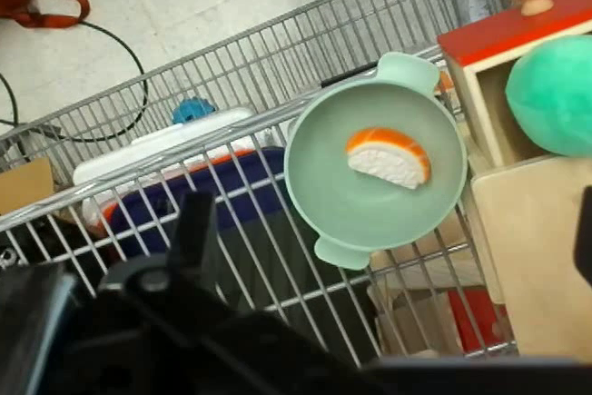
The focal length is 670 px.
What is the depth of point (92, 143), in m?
1.25
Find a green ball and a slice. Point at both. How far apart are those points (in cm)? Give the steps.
Green ball: pixel (577, 81), depth ≈ 32.1 cm
Slice: pixel (384, 153), depth ≈ 45.1 cm
Difference across the image ≈ 8.2 cm
Depth difference = 45.1 − 32.1 = 13.0 cm
Total distance = √(difference across the image² + depth difference²) = √(8.2² + 13.0²) = 15.4 cm
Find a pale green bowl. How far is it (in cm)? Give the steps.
Position in the image: (368, 214)
Edge pixels: (294, 204), (452, 119)
Apparent size = √((452 − 294)² + (204 − 119)²) = 179 px
Real size ≈ 12.1 cm
Distance from the camera = focal length × real size ÷ apparent size = 670 × 12.1 ÷ 179 = 45.3 cm
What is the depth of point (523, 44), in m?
0.36
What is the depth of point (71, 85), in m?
1.23
